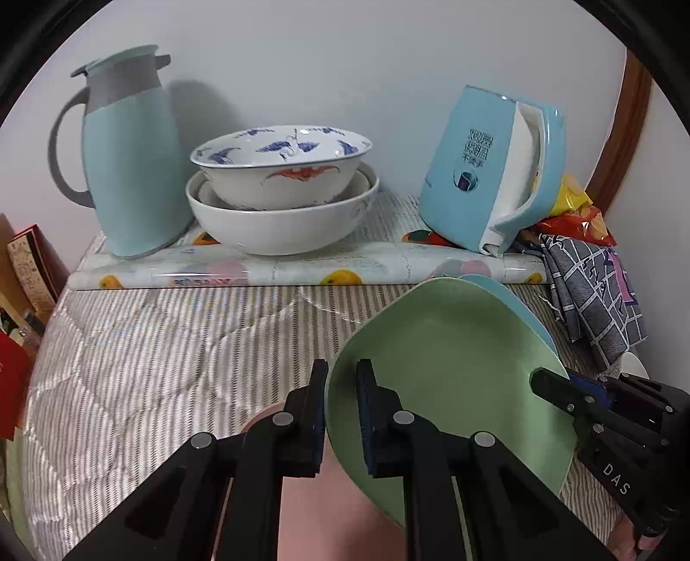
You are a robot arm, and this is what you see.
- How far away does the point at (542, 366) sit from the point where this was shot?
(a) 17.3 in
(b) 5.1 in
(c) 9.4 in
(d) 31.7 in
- b
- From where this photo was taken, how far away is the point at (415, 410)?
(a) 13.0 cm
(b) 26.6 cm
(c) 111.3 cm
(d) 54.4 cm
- a
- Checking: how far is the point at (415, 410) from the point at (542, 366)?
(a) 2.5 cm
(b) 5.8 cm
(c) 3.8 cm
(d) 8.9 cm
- d
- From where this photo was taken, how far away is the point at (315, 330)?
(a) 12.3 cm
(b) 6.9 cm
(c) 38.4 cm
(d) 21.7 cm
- d
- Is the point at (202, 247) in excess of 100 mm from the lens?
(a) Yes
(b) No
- a
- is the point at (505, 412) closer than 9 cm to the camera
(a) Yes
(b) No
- b
